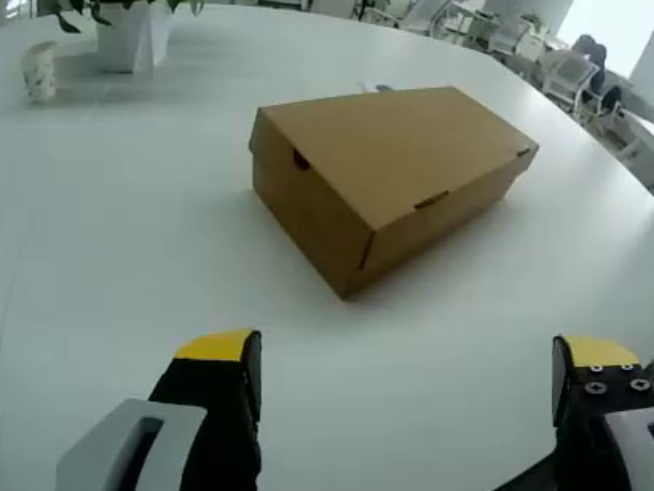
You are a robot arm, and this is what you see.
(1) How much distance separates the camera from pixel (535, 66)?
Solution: 2567mm
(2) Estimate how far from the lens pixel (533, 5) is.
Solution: 3912mm
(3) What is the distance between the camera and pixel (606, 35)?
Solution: 3076mm
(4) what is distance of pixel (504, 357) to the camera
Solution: 249mm
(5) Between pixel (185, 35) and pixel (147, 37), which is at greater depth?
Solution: pixel (185, 35)
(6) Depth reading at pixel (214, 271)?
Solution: 264mm
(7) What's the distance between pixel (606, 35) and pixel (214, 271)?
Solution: 6022mm
